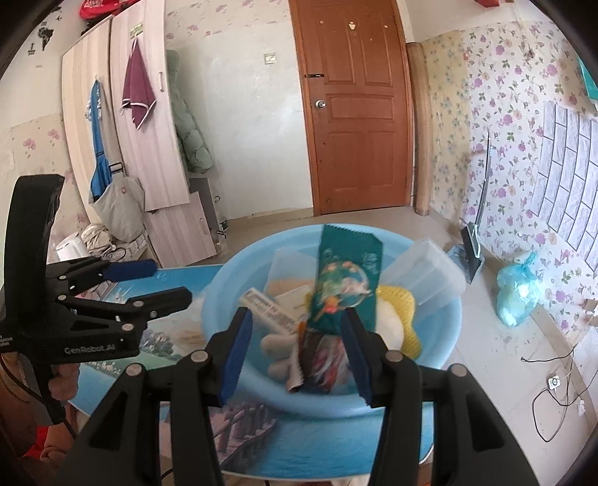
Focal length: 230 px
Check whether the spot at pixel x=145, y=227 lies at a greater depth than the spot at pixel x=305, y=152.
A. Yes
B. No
B.
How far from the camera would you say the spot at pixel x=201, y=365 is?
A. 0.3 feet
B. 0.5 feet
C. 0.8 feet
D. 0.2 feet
D.
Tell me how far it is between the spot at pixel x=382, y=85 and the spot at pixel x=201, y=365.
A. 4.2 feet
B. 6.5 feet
B.
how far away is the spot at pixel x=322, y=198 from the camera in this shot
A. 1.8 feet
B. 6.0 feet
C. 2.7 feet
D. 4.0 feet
B.
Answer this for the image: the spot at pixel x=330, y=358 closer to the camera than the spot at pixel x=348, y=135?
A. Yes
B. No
A.
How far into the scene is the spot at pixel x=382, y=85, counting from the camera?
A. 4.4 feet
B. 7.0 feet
A.
